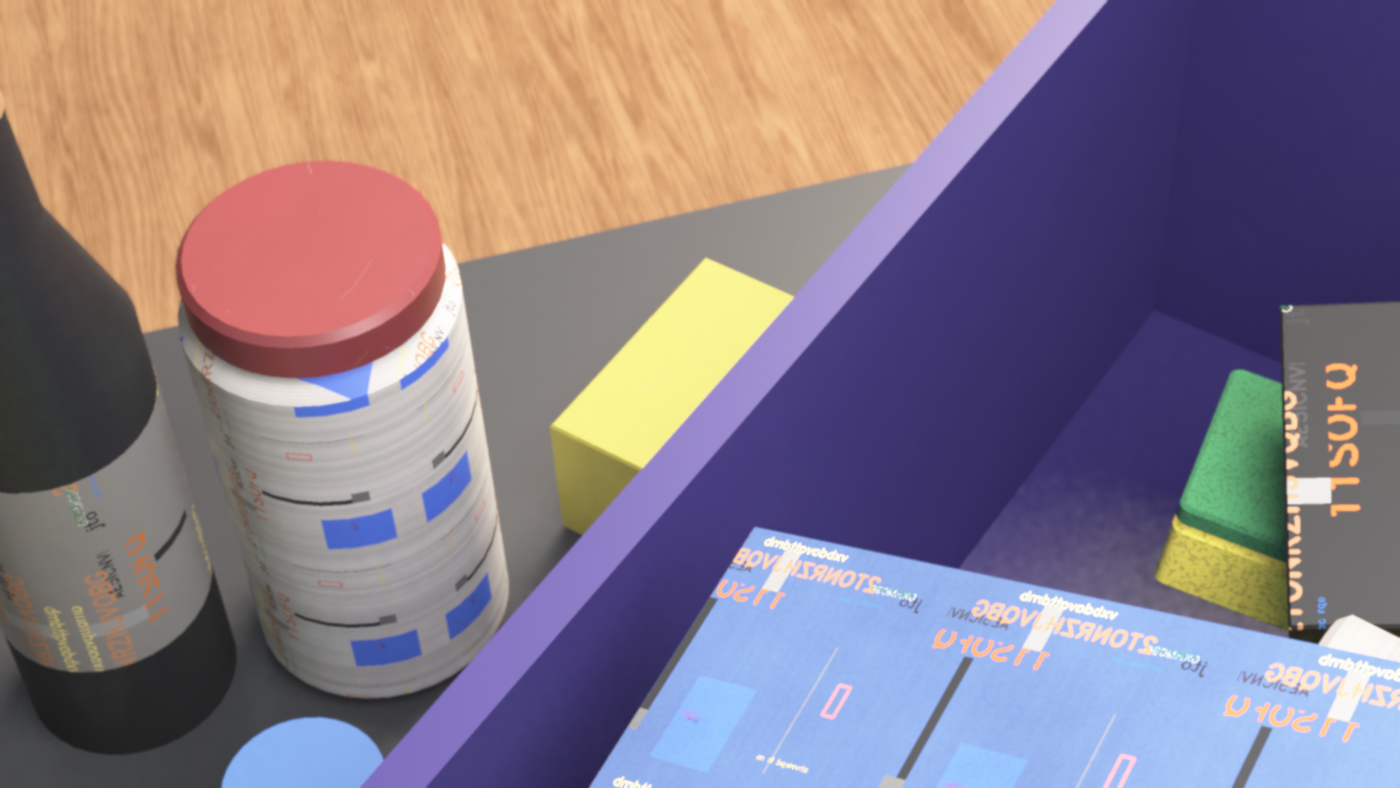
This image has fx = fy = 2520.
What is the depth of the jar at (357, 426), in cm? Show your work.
Physical size ≈ 7.1 cm
Edges: (212, 451), (480, 406)
Size in the image = √((480 − 212)² + (451 − 406)²) = 272 px
Distance = focal length × physical size ÷ size in the image = 2520 × 7.1 ÷ 272 = 65.8 cm
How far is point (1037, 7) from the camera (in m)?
1.855
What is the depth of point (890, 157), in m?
1.752
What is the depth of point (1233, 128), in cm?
73.8
